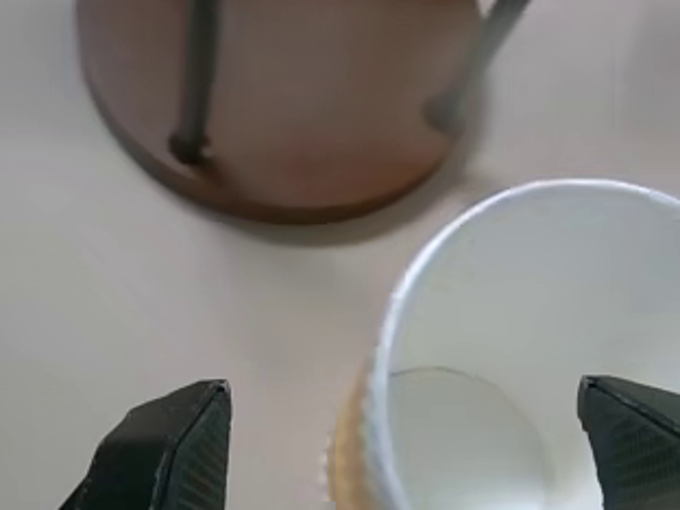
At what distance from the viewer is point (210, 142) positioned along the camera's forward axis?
20.9 cm

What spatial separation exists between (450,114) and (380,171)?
0.03m

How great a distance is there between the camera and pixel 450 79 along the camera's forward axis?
0.24 meters

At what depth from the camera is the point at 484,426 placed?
0.667 ft

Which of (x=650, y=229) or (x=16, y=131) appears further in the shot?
(x=16, y=131)

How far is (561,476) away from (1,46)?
0.558 ft

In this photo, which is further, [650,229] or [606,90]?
[606,90]

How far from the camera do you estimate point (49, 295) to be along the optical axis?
19.4 cm

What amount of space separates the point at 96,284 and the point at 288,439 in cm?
5.7

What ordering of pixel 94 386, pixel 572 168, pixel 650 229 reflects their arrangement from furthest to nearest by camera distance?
pixel 572 168, pixel 94 386, pixel 650 229

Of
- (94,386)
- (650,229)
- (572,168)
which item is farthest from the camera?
(572,168)

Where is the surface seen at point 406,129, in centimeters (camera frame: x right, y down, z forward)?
(1.7, -3.2, 22.7)

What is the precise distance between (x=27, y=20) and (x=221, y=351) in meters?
0.10

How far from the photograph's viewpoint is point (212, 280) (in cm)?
20.4

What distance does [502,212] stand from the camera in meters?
0.14

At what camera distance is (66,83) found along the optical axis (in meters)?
0.21

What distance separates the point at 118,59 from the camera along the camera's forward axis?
21.4 centimetres

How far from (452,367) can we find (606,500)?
10.8 cm

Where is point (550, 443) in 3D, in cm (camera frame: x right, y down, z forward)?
(5.0, 4.5, 20.2)

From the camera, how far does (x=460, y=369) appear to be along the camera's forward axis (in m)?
0.20

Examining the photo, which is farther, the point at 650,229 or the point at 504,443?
the point at 504,443

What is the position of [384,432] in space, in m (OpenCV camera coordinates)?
(0.006, 0.026, 0.124)

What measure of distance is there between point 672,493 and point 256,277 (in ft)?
0.46
